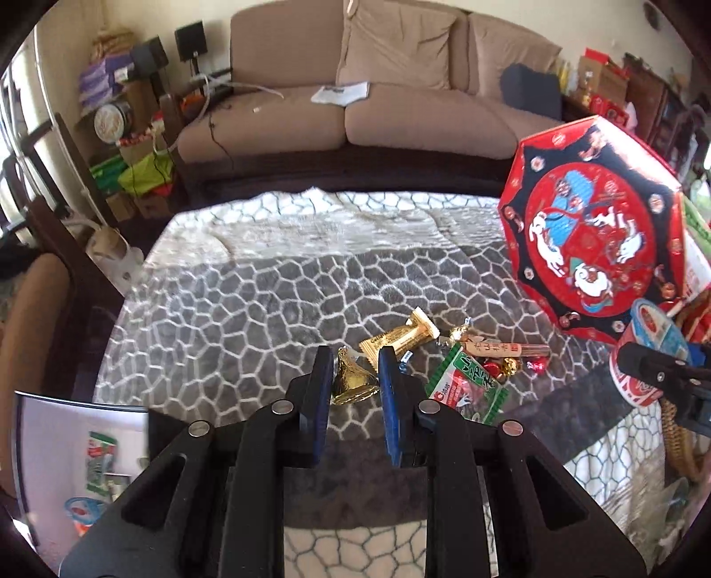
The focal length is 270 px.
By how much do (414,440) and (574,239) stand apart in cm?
29.8

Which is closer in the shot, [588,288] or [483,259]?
[588,288]

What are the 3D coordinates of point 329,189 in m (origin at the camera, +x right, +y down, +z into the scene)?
(-0.087, -0.355, 0.957)

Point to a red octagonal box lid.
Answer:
[596,249]

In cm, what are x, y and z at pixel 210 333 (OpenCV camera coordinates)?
(-17.6, 5.8, 30.2)

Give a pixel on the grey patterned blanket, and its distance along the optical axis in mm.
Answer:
[249,307], 326 mm

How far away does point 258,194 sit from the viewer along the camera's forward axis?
967mm

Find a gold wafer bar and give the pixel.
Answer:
[400, 340]

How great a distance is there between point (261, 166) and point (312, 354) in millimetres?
804

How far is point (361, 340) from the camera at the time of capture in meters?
0.300

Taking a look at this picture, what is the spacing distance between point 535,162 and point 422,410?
30.3cm

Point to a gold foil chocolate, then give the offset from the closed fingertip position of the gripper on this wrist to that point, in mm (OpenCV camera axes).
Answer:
[351, 383], offset (-1, 8, -15)

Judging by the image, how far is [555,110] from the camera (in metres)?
0.905

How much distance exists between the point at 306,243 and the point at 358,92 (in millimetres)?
807

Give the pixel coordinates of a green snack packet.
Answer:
[467,387]

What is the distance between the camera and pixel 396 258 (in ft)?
1.215

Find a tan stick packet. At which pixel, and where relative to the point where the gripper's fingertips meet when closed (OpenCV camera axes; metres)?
[507, 349], offset (0.168, 0.034, 0.131)

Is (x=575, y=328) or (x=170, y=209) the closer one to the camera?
(x=575, y=328)

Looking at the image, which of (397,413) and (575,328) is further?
(575,328)

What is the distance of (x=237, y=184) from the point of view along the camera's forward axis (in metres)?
0.937

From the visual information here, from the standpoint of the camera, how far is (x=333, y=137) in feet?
2.612

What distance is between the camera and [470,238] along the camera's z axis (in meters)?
0.396

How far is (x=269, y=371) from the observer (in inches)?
10.93
